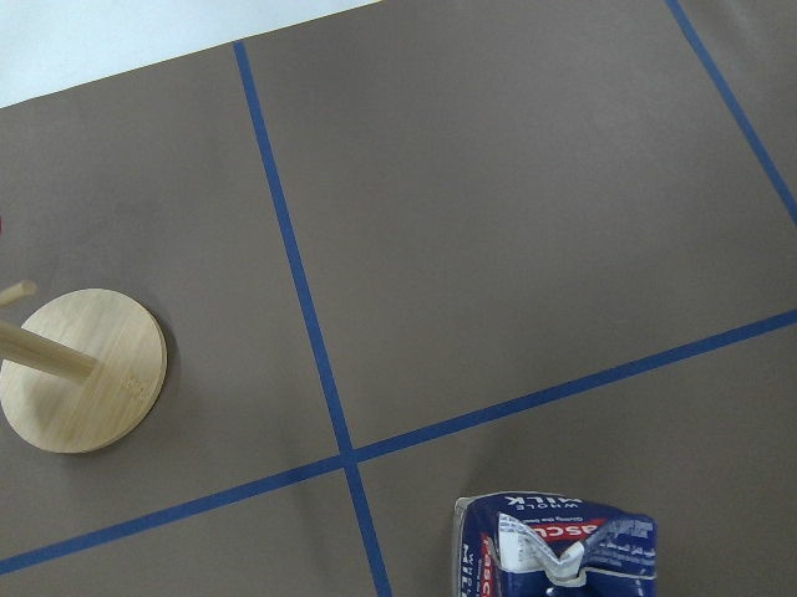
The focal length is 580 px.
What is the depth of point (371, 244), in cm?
48.0
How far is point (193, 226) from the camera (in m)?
0.492
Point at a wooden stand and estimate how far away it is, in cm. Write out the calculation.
Location: (84, 366)
Edges: (83, 290), (83, 452)
Size in pixels = 452 - 290 = 162 px
Physical size: about 12.7 cm
Distance from the camera = focal length * physical size / size in pixels = 580 * 12.7 / 162 = 45.5 cm
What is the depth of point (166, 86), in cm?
53.8
